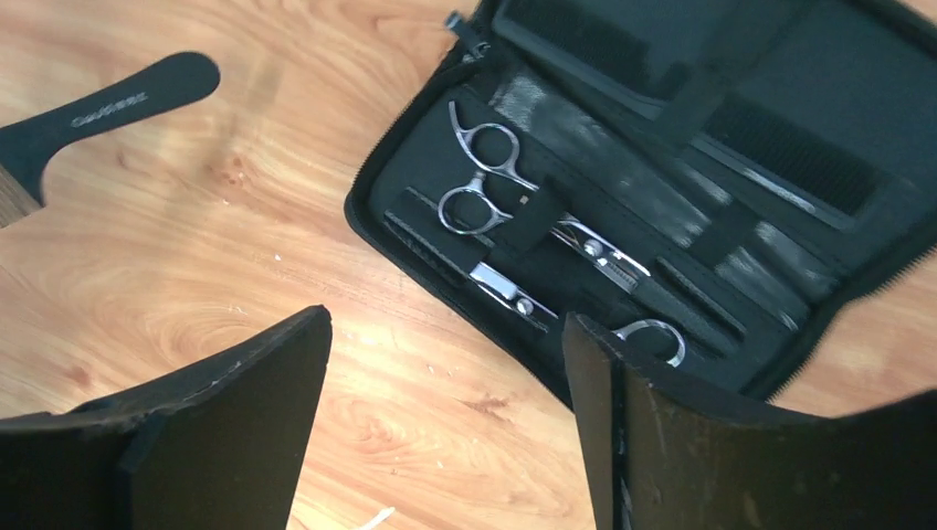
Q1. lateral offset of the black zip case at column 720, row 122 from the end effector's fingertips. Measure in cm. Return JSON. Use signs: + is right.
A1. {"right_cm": 11.8}

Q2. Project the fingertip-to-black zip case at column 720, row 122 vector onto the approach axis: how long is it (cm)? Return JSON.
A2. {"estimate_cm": 9.8}

